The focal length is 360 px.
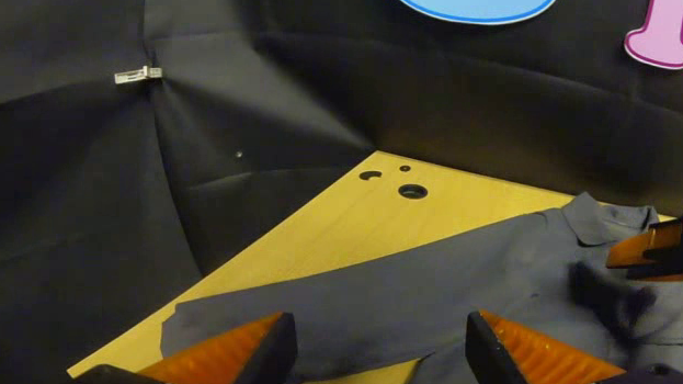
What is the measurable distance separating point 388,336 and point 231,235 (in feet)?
1.888

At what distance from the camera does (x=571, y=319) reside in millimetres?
322

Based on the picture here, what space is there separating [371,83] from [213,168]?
40.2cm

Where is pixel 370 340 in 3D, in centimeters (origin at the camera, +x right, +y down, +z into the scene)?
(2.5, 17.6, 33.6)

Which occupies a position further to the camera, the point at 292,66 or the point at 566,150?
the point at 292,66

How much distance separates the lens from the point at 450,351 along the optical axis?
31.2cm

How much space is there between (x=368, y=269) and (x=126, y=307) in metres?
0.590

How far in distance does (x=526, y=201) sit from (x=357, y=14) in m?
0.491

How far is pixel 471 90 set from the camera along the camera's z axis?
0.549 meters

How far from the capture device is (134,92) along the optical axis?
1.927ft

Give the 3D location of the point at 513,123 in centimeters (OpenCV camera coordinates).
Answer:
(30.3, -13.5, 55.5)

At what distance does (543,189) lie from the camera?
622 millimetres

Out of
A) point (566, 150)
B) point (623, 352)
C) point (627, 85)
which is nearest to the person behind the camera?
point (623, 352)

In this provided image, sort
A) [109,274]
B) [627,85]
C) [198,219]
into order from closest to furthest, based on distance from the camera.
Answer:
[627,85], [109,274], [198,219]

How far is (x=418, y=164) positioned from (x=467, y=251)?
0.316 meters

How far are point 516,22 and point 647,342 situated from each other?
533 mm

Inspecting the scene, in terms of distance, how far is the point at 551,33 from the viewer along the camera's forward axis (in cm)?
40.3

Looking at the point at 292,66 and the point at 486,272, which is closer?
the point at 486,272

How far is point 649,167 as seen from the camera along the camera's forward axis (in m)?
0.452

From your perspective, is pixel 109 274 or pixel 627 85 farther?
pixel 109 274

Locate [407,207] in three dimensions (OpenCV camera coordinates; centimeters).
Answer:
(10.9, 3.1, 57.5)

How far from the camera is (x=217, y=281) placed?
16.39 inches

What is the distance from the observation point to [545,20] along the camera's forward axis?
395 mm
